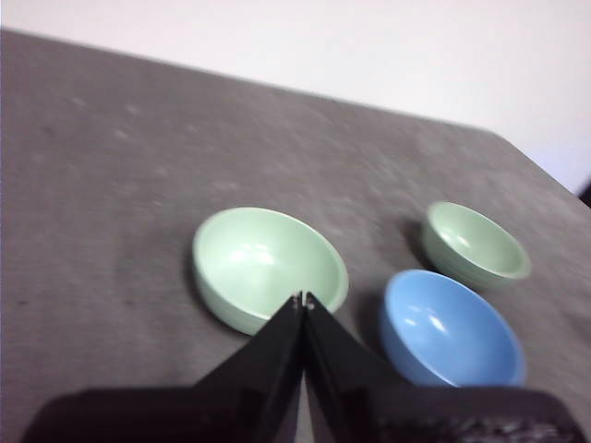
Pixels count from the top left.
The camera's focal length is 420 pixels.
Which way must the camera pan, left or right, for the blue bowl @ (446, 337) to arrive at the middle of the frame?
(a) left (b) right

b

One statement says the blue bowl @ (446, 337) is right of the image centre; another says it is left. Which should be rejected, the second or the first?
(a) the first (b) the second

b

